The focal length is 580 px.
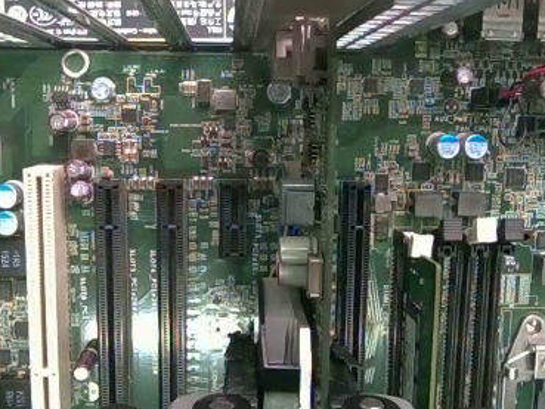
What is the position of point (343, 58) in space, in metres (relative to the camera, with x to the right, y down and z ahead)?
(0.024, -0.049, 0.194)

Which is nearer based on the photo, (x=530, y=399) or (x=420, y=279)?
(x=420, y=279)

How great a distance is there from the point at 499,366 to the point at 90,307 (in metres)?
0.147

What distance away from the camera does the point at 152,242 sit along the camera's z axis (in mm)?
198

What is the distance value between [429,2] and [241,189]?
10.6 centimetres

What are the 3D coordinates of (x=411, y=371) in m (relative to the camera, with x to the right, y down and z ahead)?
(0.046, 0.055, 0.197)

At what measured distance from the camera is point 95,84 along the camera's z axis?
0.187m

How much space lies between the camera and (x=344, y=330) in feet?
0.665

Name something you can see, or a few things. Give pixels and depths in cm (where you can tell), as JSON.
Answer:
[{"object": "gpu", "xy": [284, 358]}, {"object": "green motherboard", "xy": [183, 111], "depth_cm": 19.3}]

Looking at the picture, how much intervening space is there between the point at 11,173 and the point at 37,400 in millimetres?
75

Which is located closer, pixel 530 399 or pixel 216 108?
pixel 216 108

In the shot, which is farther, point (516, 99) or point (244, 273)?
point (244, 273)

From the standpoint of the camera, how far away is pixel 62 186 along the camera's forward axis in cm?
18.9

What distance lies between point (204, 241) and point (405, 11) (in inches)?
4.42

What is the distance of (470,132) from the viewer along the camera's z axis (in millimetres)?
197

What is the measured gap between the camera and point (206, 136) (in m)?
0.194

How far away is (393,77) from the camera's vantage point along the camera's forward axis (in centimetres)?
19.6

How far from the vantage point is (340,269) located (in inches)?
7.92
